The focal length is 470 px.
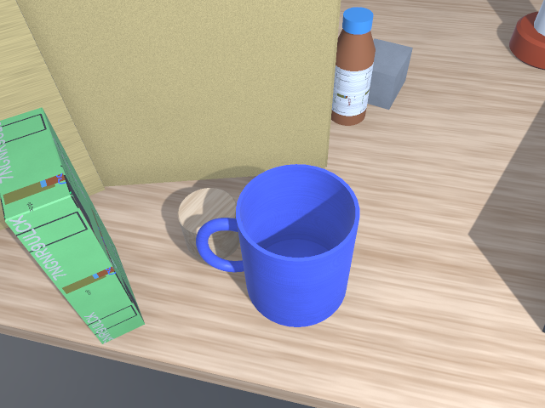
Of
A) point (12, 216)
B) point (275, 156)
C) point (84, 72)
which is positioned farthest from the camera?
point (275, 156)

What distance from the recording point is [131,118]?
435mm

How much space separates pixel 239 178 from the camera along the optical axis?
19.93 inches

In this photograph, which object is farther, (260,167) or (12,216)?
(260,167)

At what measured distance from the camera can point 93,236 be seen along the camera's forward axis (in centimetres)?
29.9

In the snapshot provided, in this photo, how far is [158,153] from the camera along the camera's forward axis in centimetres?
47.2

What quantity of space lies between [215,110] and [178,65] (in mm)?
56

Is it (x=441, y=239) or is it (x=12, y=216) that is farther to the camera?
(x=441, y=239)

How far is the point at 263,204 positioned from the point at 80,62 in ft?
0.629

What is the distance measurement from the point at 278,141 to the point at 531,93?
34.3cm

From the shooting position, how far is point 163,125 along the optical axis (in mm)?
444

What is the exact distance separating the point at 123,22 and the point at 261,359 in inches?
11.34

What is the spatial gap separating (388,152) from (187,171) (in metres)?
0.223

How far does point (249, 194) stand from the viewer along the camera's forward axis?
36.5cm

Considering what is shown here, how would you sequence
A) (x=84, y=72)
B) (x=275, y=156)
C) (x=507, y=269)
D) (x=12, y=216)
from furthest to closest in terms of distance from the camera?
(x=275, y=156)
(x=507, y=269)
(x=84, y=72)
(x=12, y=216)

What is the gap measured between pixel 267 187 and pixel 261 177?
17 mm

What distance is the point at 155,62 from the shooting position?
0.391m

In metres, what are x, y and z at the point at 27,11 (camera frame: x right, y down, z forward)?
(-0.183, -0.145, 0.350)

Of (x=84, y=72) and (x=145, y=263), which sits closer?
(x=84, y=72)

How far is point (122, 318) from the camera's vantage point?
14.90 inches

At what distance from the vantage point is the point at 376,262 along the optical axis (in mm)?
434

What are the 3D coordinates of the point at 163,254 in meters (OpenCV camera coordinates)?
(-0.105, 0.048, 0.447)

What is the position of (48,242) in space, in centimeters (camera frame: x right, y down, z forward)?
(-13.6, 2.4, 28.4)
